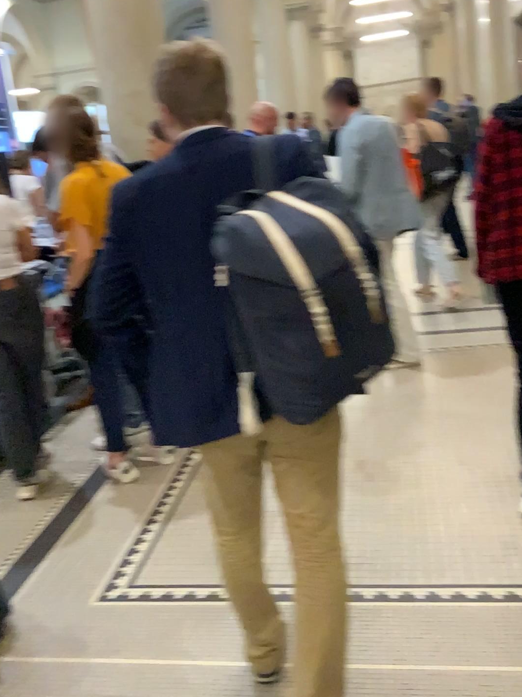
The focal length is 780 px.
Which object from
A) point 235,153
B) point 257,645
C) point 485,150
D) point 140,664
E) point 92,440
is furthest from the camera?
point 92,440

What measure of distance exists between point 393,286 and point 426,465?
1693mm

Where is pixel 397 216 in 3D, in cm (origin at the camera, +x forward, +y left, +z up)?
(467, -81, 79)

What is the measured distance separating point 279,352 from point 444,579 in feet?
4.52

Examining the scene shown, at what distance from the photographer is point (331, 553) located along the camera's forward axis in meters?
1.91

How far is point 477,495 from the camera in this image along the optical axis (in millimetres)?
3162

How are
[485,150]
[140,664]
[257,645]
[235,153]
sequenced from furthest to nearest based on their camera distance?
[485,150]
[140,664]
[257,645]
[235,153]

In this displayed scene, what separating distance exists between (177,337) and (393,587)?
4.31 feet

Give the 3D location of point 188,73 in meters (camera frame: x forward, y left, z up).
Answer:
(1.78, 0.17, 0.64)

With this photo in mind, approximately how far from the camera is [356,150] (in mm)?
4483

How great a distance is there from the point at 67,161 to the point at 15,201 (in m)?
0.51

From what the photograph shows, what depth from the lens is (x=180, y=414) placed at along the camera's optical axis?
1778 millimetres

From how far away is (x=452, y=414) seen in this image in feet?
13.3

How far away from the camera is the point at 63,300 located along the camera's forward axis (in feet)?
11.9

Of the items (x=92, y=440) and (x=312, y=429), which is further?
(x=92, y=440)

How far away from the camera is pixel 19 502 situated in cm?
357

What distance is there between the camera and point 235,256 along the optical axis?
151cm

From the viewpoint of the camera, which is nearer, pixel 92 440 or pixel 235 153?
pixel 235 153

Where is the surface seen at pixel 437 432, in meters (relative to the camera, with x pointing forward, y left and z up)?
(3.83, -0.85, -0.40)

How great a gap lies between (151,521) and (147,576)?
445 millimetres

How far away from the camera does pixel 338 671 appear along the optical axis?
1.97 m

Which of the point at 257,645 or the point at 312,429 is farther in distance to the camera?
the point at 257,645

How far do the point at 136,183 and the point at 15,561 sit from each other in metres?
1.86
